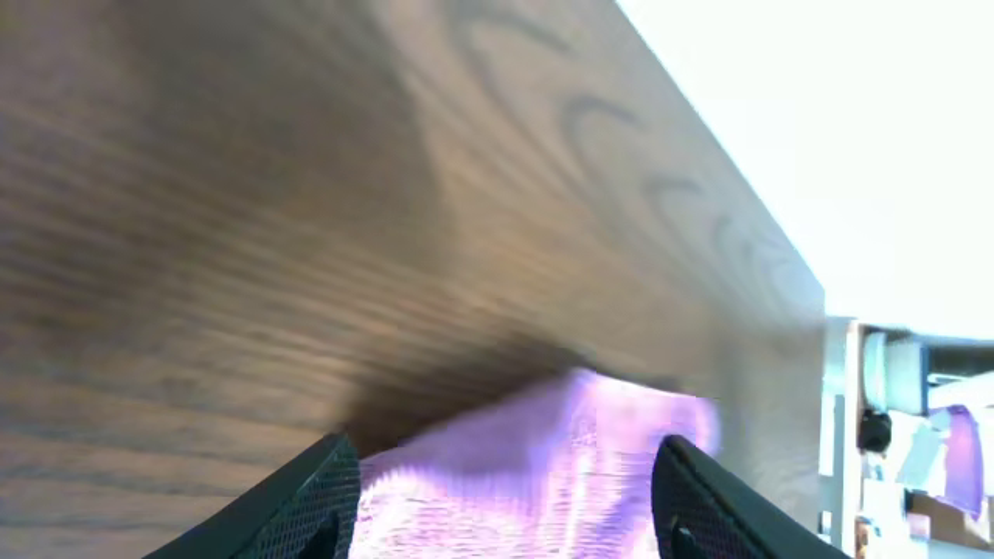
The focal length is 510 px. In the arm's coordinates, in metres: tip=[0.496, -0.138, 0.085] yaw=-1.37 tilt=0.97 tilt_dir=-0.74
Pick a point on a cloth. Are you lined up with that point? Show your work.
Cloth: pixel (505, 506)
Going straight down, the gripper lands at: (265, 396)
Gap right in the image ≈ 0.104 m
Gap up in the image ≈ -0.060 m
Image right, in the arm's axes = (cos(yaw), sin(yaw)) = (cos(-1.37), sin(-1.37)) = (0.199, -0.980)
Image up, in the arm's axes = (-sin(yaw), cos(yaw)) = (0.980, 0.199)
Move = gap right * image right + gap up * image up = 0.104 * (0.199, -0.980) + (-0.060) * (0.980, 0.199) = (-0.038, -0.114) m
Goal = tip + move = (0.496, -0.138) + (-0.038, -0.114) = (0.458, -0.252) m
Distance to move = sqrt((-0.038)^2 + (-0.114)^2) = 0.120 m
Lined up (within 0.02 m)? 0.120 >= 0.02, so no
